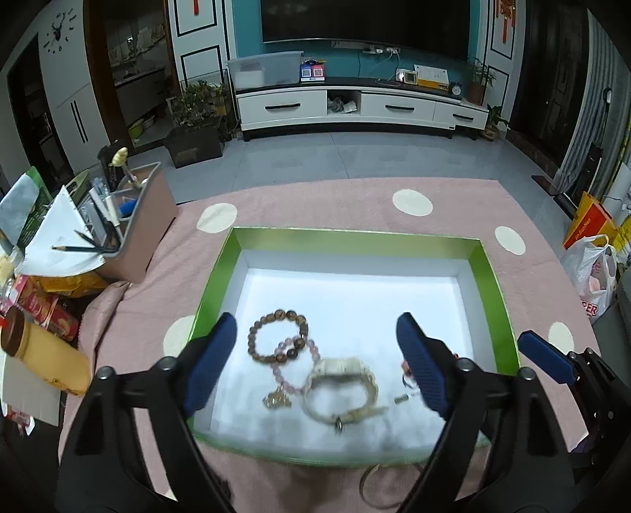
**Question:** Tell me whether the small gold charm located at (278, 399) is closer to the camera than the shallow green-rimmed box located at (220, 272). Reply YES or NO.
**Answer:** YES.

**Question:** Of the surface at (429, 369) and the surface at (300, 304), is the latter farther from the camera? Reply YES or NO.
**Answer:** YES.

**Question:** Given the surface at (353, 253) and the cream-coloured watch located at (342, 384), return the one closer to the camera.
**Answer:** The cream-coloured watch located at (342, 384).

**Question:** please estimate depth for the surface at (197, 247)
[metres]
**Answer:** Around 0.327 m.

